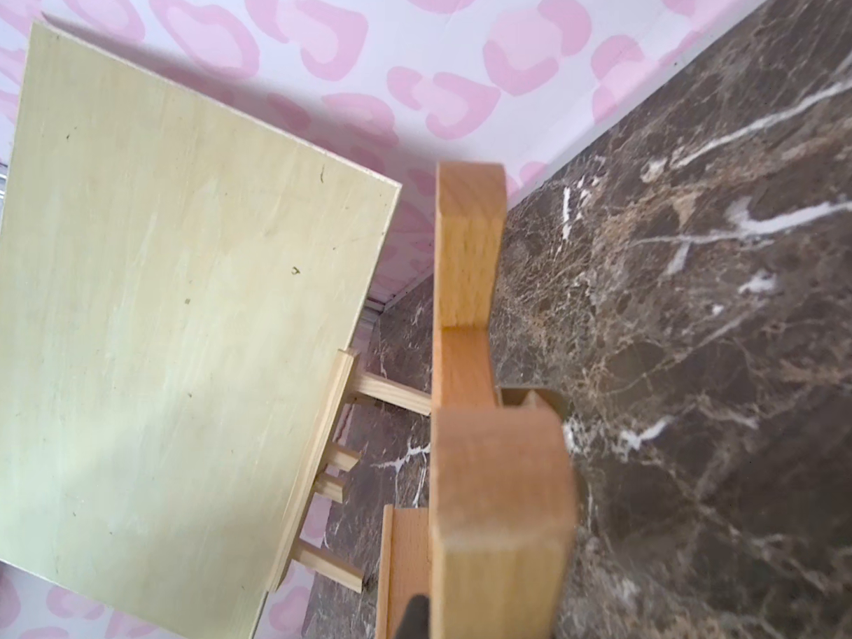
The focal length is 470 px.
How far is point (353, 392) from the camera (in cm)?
39.9
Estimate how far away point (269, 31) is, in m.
0.322
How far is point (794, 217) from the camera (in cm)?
16.1
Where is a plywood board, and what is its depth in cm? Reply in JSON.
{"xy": [190, 239], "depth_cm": 37.3}
